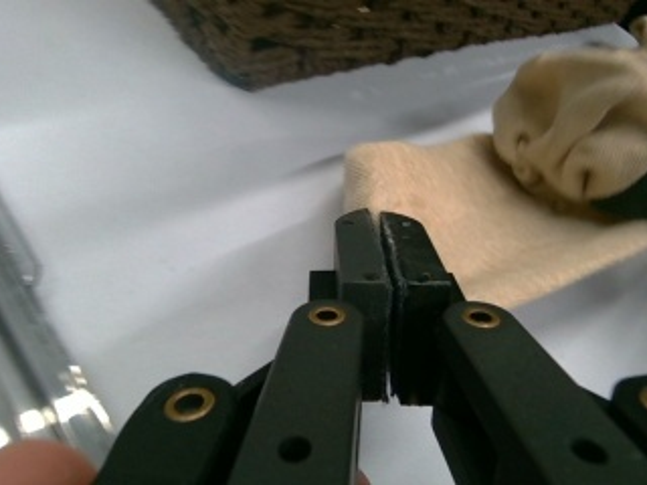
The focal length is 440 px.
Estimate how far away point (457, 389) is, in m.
0.068
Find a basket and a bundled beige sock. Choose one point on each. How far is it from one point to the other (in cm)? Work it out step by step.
Basket: at (267, 43), depth ~ 14.4 cm
Bundled beige sock: at (494, 190), depth ~ 15.2 cm
Offset across the image ~ 9.1 cm
Depth offset = 15.2 - 14.4 = 0.8 cm
Straight-line distance = sqrt(offset across the image**2 + depth offset**2) = sqrt(9.1**2 + 0.8**2) = 9.1 cm
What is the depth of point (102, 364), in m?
0.090
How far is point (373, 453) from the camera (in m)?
0.099
